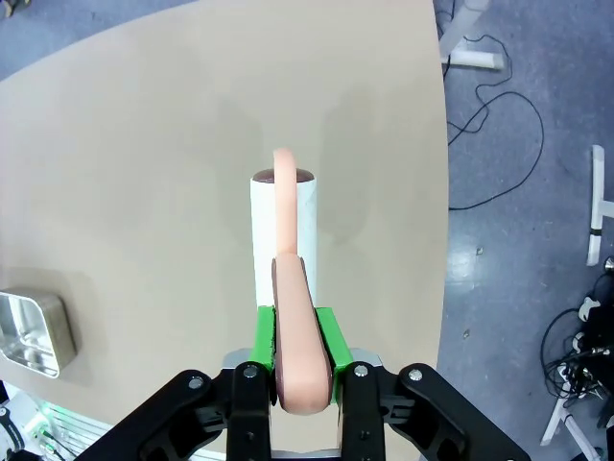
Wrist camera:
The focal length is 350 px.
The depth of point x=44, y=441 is 64.5 centimeters.
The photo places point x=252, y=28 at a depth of 33.4 centimeters.
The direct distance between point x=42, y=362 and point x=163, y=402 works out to 53.5 centimeters.
